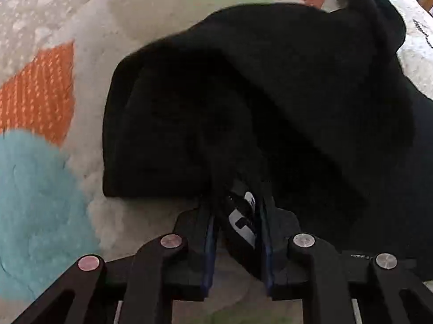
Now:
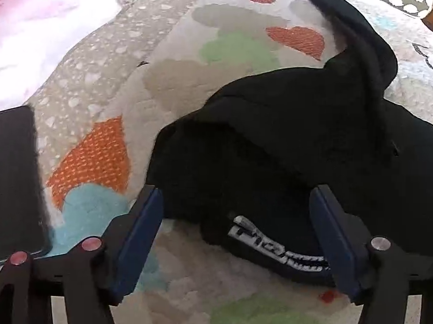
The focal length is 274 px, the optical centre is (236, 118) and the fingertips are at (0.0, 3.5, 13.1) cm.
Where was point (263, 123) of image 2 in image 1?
[263, 62]
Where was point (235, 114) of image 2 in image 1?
[225, 43]
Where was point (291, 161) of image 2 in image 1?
[293, 110]
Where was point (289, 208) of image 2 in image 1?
[279, 181]
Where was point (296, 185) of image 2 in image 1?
[293, 148]
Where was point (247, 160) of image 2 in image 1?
[238, 109]
